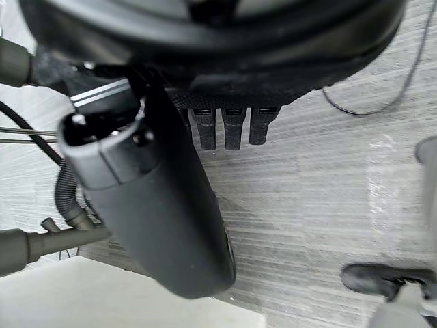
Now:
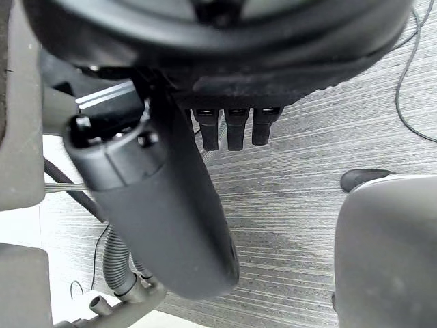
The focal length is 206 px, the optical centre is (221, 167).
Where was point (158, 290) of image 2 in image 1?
[105, 226]
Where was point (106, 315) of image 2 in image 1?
[54, 232]
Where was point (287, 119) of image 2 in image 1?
hidden
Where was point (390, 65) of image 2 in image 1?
hidden
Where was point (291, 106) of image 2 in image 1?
hidden
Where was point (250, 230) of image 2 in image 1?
hidden
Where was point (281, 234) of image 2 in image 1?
[229, 198]
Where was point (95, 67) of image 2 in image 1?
on the gripper
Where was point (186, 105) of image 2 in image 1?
on the gripper
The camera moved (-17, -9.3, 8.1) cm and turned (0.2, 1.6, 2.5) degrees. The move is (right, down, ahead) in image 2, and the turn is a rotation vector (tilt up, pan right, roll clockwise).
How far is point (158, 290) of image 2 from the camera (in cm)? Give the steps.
Match in image 1: (105, 226)
Lens distortion: small
Corrected for the turn = (105, 226) rotated by (-0.2, -1.6, -2.5) degrees = (100, 233)
Parallax in x = 100 - 158 = -58 px
Pixels from centre = 100 - 221 = -121 px
Depth = (focal length · move right - pixels from centre · move ahead) / parallax = (206 · (-17) - (-121) · 8.1) / (-58) = (-3502 - (-980.1)) / (-58) = -2521.9 / (-58) = 43.5 cm
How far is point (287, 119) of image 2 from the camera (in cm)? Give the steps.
Match in image 1: hidden, so can't triangulate
Depth ≈ 61.2 cm
